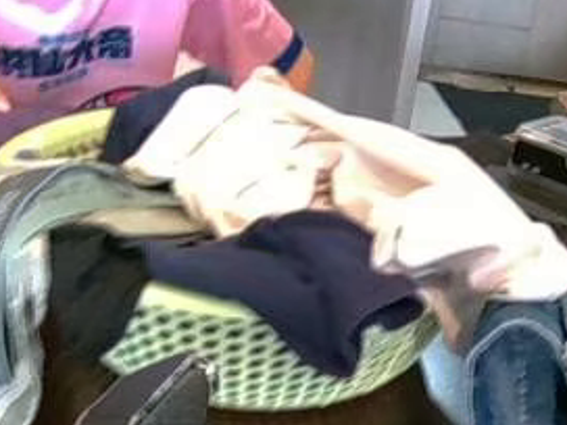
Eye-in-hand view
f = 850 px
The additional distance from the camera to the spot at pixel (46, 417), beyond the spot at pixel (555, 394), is 69 millimeters.
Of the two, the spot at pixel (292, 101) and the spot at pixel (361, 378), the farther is the spot at pixel (292, 101).
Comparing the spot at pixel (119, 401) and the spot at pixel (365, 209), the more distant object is the spot at pixel (365, 209).
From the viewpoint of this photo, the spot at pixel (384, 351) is 397 millimeters away.
